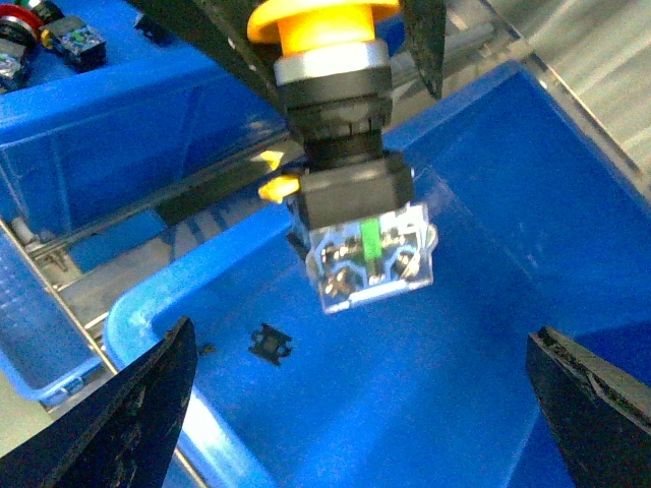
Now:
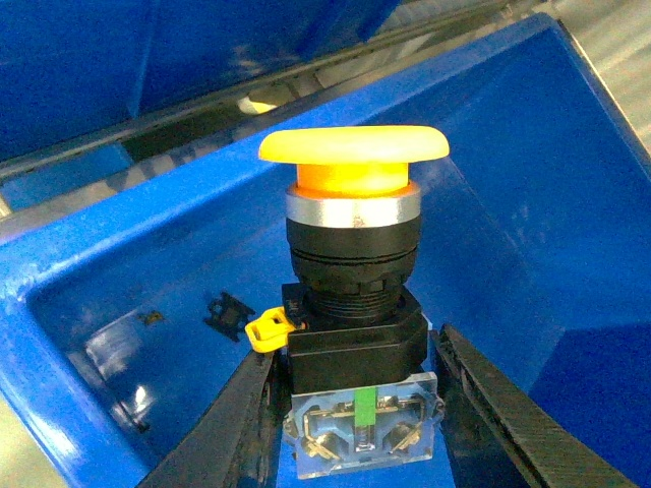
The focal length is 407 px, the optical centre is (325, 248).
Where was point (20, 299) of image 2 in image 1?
[148, 325]
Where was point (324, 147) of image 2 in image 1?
moved
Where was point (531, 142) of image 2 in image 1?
[519, 165]
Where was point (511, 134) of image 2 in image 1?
[500, 160]
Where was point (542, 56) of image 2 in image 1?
[516, 93]
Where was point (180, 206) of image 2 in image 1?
[245, 249]
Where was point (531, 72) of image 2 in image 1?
[509, 107]
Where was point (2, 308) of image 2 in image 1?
[138, 331]
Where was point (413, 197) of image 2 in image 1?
moved
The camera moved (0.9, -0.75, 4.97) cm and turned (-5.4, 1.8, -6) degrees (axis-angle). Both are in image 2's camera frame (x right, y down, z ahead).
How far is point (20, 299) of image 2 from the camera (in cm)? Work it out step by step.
Match in image 1: (148, 325)
Lens distortion: small
With the camera's turn undone = (148, 325) rotated by (5.4, -1.8, 6) degrees = (130, 267)
Parallax in x = 130 - 20 = 110 px
Pixels from centre = 130 - 325 = -195 px
Depth = (focal length * move right - pixels from centre * move ahead) / parallax = (407 * 0.9 - (-195) * 4.97) / 110 = (366.3 - (-969.15)) / 110 = 1335.45 / 110 = 12.1 cm
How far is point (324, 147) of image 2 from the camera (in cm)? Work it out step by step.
Match in image 1: it moved, so can't triangulate
Depth by eye: about 7.2 cm
